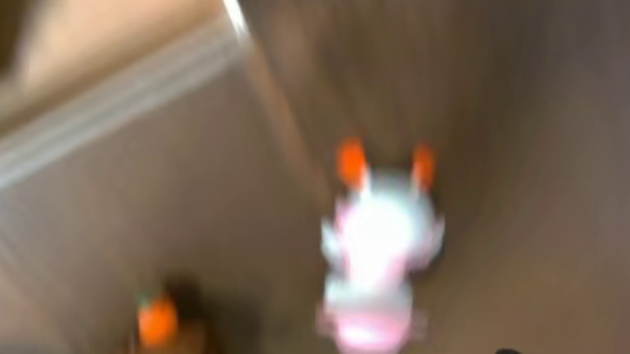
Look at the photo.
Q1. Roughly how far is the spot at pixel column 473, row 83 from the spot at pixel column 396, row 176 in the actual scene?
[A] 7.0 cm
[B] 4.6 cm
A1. A

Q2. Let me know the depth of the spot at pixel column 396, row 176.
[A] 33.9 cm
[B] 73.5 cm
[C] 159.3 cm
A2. A

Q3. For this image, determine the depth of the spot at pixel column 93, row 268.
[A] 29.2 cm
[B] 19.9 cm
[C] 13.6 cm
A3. A

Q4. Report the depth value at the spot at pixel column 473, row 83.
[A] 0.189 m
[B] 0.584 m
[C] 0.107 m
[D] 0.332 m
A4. D

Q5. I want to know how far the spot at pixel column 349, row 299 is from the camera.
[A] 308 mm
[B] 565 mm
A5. A

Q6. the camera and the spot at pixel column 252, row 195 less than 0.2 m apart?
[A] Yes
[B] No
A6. B

